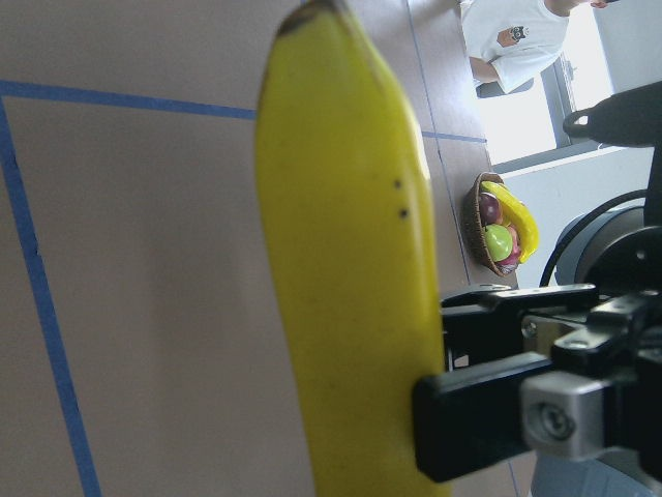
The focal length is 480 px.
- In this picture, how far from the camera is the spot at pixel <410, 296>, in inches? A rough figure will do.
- 4 in
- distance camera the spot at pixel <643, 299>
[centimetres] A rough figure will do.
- 13 cm
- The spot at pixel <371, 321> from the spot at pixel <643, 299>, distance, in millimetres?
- 78 mm
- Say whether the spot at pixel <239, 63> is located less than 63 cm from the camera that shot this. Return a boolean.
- true
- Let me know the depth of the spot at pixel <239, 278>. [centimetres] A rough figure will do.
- 43 cm
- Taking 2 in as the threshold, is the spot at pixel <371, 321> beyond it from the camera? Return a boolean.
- true
